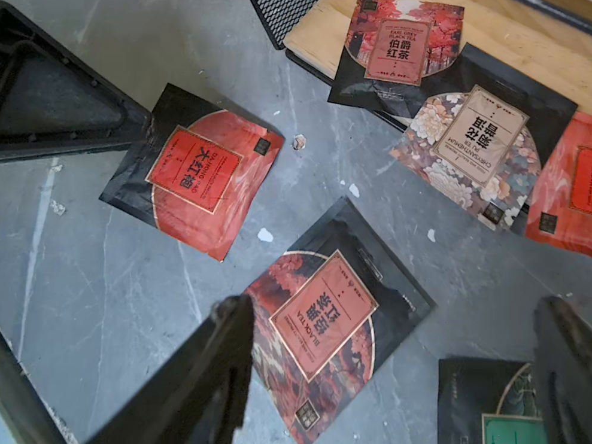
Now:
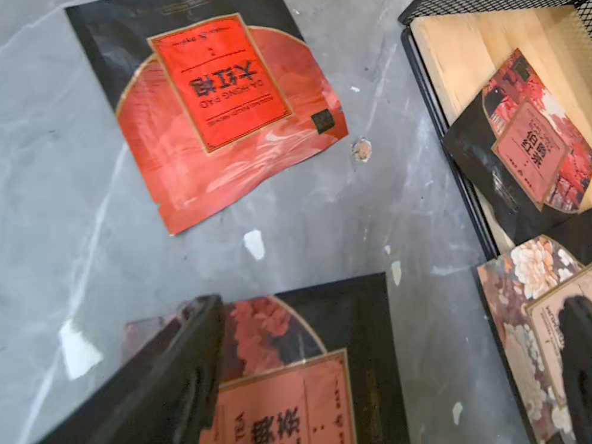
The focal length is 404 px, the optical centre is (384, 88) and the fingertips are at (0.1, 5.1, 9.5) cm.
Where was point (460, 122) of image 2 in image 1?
[338, 78]
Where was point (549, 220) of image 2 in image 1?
[429, 85]
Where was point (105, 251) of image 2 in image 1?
[198, 288]
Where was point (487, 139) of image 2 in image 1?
[359, 73]
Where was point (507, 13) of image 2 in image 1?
out of view
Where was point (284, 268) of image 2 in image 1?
[287, 235]
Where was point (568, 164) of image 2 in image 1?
[435, 34]
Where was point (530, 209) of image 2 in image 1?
[412, 90]
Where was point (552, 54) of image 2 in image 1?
out of view
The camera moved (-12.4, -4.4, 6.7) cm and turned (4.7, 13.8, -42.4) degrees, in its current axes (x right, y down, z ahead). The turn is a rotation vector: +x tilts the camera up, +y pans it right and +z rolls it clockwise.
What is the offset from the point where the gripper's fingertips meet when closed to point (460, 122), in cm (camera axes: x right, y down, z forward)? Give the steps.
In image 1: (338, 78)
Lens distortion: small
Without the rotation = (338, 78) rotated by (-4.7, -13.8, 42.4) degrees = (252, 43)
Shift in x = 252 - 460 = -208 px
Pixels from centre = 252 - 384 = -132 px
Depth = (focal length * move right - pixels from centre * move ahead) / shift = (404 * (-12.4) - (-132) * 6.7) / (-208) = (-5009.6 - (-884.4)) / (-208) = -4125.2 / (-208) = 19.8 cm
Right of the camera = (x - centre x) * depth / focal length = (460 - 384) * 19.8 / 404 = 3.7 cm
Down from the camera = (y - centre y) * depth / focal length = (122 - 88) * 19.8 / 404 = 1.7 cm
From the fingertips = (right, down, depth) - fingertips = (3.7, 1.7, 19.8) - (0.1, 5.1, 9.5) = (3.6, -3.4, 10.3) cm
If I closed now, would that point be between the fingertips? no
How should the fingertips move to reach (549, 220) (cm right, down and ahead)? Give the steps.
In image 1: (429, 85)
Lens distortion: small
Without the rotation = (429, 85) rotated by (-4.7, -13.8, 42.4) degrees = (318, 112)
Shift in x = 318 - 549 = -231 px
Pixels from centre = 318 - 384 = -66 px
Depth = (focal length * move right - pixels from centre * move ahead) / shift = (404 * (-12.4) - (-66) * 6.7) / (-231) = (-5009.6 - (-442.2)) / (-231) = -4567.4 / (-231) = 19.8 cm
Right of the camera ≈ 8.1 cm
Down from the camera ≈ 6.0 cm
From the fingertips = (right, down, depth) - fingertips = (8.1, 6.0, 19.8) - (0.1, 5.1, 9.5) = (8.0, 0.9, 10.3) cm
If I closed now, would that point be between the fingertips? no
